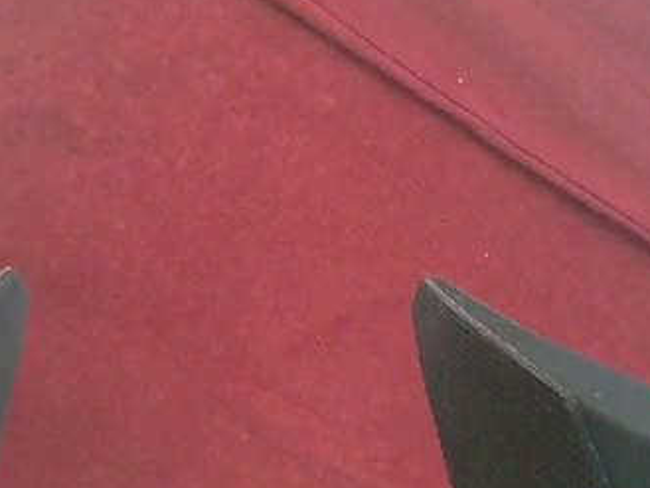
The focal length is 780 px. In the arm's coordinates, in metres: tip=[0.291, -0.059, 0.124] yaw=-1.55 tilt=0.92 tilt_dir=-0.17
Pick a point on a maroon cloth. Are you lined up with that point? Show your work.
Maroon cloth: pixel (271, 26)
Where the gripper would land if lowered straight down: (137, 262)
Error right in the image ≈ 0.045 m
Error up in the image ≈ 0.079 m
Image right, in the arm's axes = (cos(yaw), sin(yaw)) = (cos(-1.55), sin(-1.55)) = (0.021, -1.000)
Image up, in the arm's axes = (-sin(yaw), cos(yaw)) = (1.000, 0.021)
Move = error right × image right + error up × image up = 0.045 × (0.021, -1.000) + 0.079 × (1.000, 0.021) = (0.080, -0.043) m
Goal = tip + move = (0.291, -0.059) + (0.080, -0.043) = (0.371, -0.102) m
Length of the move = √(0.080² + (-0.043)²) = 0.091 m
Lined up (within 0.02 m)? 0.091 ≥ 0.02, so no
